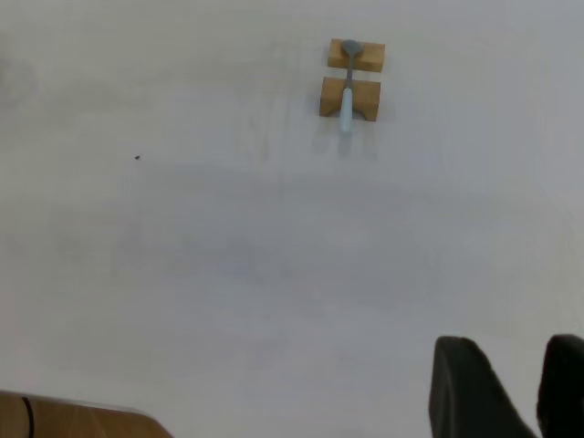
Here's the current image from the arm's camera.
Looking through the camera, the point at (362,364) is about 458 mm away.
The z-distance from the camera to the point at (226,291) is 488 mm.
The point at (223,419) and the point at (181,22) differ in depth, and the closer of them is the point at (223,419).
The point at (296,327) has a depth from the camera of 473 mm.
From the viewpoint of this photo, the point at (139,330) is 471 mm away.
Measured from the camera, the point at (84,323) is 473 mm away.
